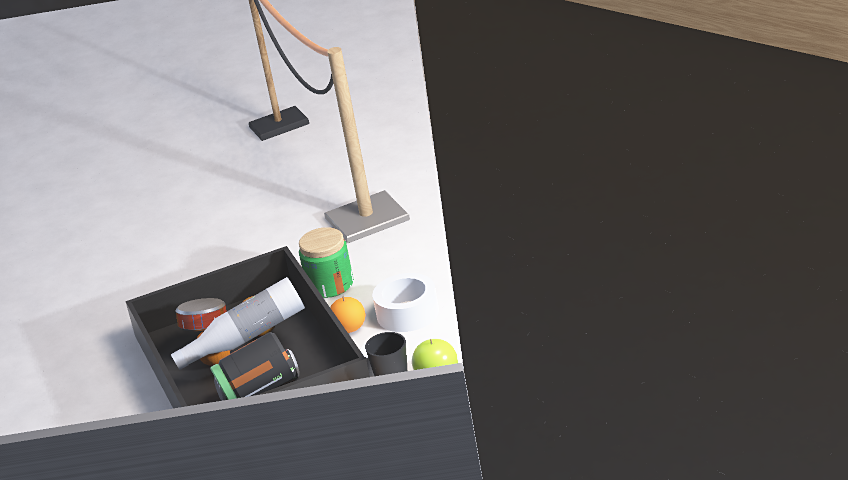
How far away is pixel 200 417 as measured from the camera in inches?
111.41

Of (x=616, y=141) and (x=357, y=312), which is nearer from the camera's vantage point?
(x=357, y=312)

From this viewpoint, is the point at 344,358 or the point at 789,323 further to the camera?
the point at 789,323

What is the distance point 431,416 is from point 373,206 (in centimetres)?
97.7

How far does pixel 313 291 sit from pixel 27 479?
73.7 cm

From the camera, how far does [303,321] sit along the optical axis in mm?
3511

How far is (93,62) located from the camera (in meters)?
4.50

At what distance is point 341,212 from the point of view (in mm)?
3773

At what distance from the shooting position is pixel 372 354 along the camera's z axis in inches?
127.28

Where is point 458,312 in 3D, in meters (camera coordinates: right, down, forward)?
(0.087, 0.184, 5.139)

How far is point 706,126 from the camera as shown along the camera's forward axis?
5728mm

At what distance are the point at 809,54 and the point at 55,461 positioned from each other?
3.65 meters

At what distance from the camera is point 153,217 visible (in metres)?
3.89

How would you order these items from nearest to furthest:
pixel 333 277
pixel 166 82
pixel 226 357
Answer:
1. pixel 226 357
2. pixel 333 277
3. pixel 166 82

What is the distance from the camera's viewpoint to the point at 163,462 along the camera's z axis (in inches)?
112.90

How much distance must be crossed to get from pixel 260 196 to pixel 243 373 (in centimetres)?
72.9

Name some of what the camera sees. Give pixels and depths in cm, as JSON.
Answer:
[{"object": "jar", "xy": [254, 368], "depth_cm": 323.3}]

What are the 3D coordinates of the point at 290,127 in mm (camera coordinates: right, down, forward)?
(-269, -227, 4092)
